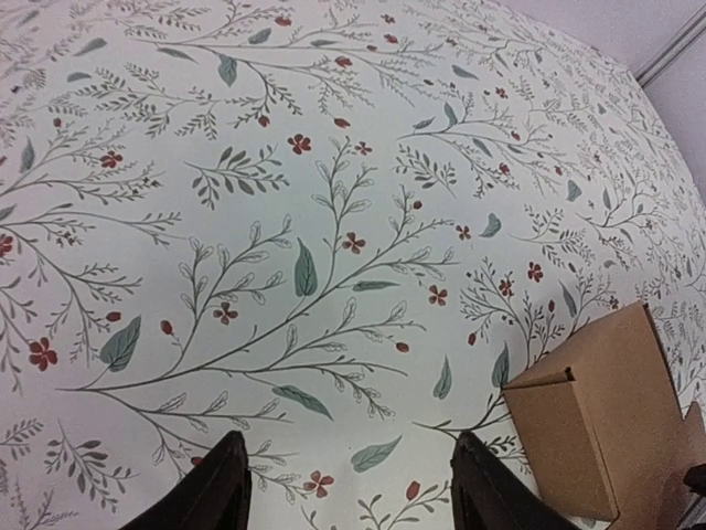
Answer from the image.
the box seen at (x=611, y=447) relative offset (hand frame) = 5.8 in to the right, 3.0 in down, 1.5 in forward
